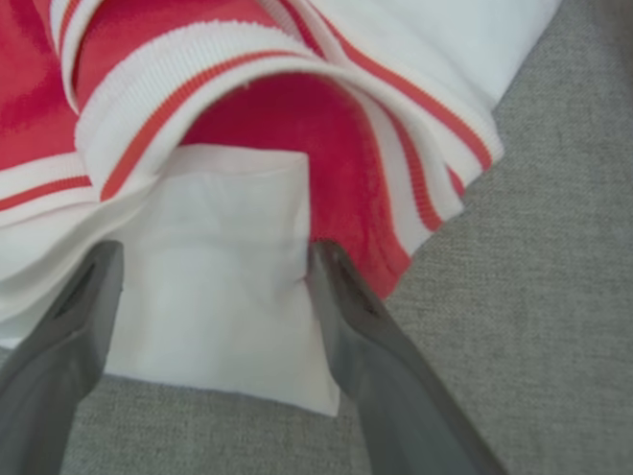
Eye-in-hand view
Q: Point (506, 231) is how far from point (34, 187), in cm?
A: The distance is about 12.1 cm.
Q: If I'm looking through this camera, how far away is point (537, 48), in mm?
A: Around 147 mm.
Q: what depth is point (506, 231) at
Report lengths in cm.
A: That's 12.7 cm.
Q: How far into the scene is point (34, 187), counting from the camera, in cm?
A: Looks like 11.0 cm.
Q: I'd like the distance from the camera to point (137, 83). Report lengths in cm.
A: Estimated at 8.4 cm.
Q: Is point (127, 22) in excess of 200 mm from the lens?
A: Nope.
